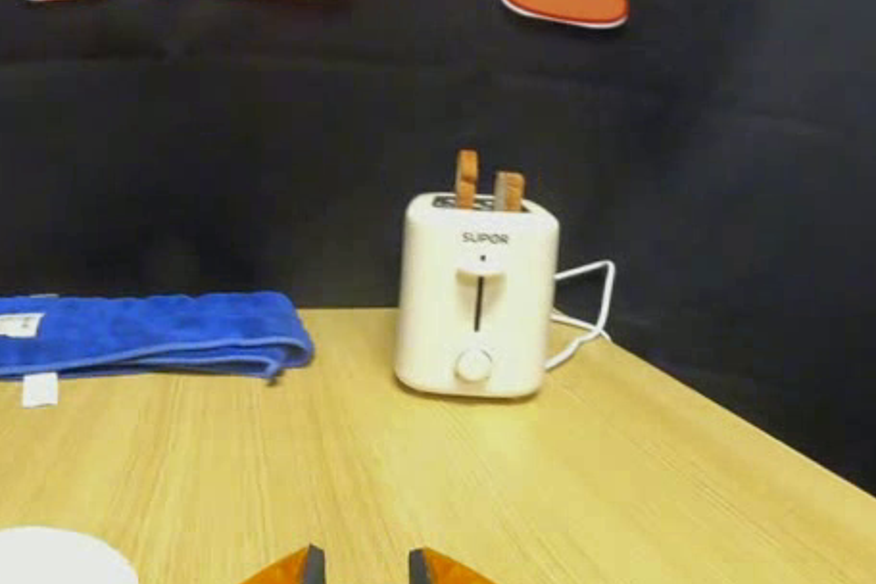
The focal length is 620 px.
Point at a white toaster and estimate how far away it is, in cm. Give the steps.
Pixel: (477, 292)
Opposite edges: (399, 290), (551, 300)
Apparent size = sqrt((551 - 399)^2 + (300 - 290)^2) = 152 px
Actual size ≈ 12.7 cm
Distance from the camera = focal length * actual size / apparent size = 620 * 12.7 / 152 = 51.8 cm
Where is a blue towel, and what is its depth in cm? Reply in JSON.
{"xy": [239, 335], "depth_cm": 57.7}
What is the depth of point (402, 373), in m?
0.532
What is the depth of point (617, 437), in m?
0.442
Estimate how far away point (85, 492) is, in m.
0.338
